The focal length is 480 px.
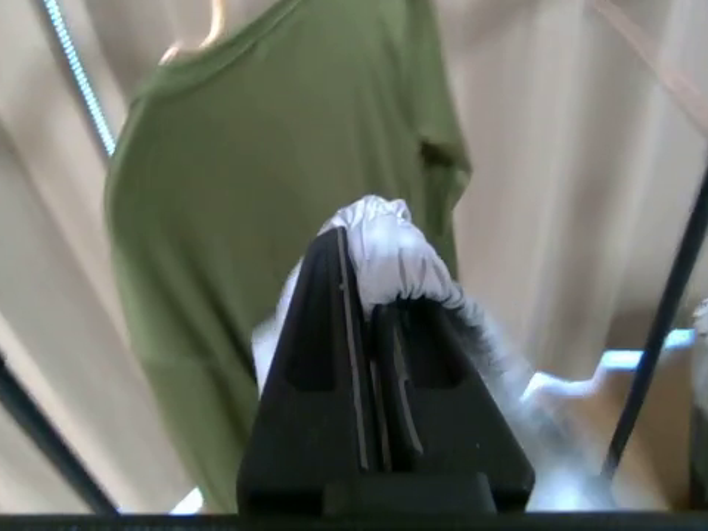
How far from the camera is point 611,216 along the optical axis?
0.810 metres

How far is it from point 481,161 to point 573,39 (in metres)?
0.180

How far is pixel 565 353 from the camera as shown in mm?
987

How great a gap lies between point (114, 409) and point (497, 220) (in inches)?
26.20

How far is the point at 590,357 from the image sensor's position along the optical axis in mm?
1004

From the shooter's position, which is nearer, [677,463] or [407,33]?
[407,33]

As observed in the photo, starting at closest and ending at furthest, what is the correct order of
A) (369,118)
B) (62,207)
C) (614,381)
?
1. (369,118)
2. (62,207)
3. (614,381)

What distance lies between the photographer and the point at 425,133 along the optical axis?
45.4 centimetres

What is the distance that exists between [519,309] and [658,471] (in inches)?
17.91

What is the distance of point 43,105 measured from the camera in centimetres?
47.3

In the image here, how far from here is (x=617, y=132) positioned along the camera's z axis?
2.363 feet

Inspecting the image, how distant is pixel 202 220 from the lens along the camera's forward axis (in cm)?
23.1

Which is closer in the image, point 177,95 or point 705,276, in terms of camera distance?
point 177,95

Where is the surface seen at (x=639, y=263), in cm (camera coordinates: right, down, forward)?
(50.7, -0.4, 89.0)

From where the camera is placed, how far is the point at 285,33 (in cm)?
26.4

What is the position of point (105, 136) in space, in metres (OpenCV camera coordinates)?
(-0.271, -0.141, 0.506)

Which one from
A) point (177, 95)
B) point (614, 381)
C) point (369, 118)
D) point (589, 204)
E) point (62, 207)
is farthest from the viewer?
point (614, 381)

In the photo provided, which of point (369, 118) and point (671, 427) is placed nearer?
point (369, 118)

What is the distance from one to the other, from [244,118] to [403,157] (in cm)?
21.7

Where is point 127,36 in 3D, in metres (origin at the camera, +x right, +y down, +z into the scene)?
(-0.217, -0.221, 0.446)

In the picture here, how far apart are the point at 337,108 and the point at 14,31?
34.2cm

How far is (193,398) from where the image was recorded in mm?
243

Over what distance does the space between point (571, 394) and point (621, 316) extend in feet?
0.727
